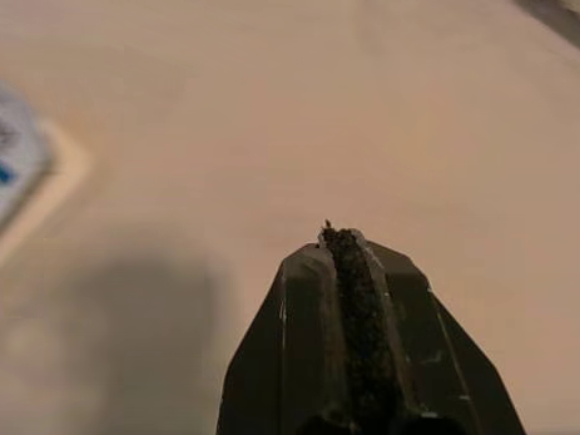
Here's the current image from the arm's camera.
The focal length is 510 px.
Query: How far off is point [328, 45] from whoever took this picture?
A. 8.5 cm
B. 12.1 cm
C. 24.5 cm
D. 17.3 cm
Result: C. 24.5 cm
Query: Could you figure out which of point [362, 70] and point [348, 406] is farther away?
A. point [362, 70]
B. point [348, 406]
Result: A. point [362, 70]
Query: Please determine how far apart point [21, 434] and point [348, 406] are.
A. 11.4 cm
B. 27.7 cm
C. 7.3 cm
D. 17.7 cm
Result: D. 17.7 cm
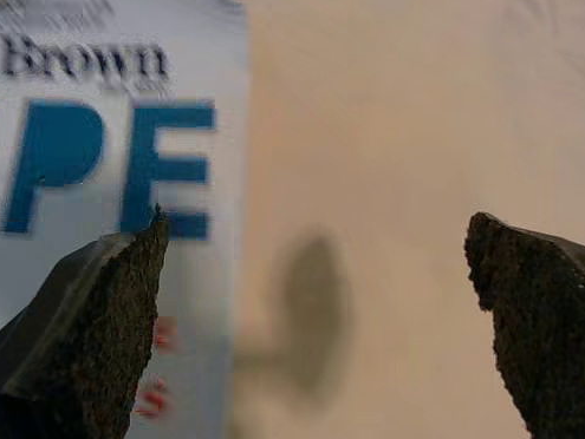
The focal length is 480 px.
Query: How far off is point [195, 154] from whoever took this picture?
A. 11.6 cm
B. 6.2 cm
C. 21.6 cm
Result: A. 11.6 cm
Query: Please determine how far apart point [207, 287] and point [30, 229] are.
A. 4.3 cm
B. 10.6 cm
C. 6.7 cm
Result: A. 4.3 cm
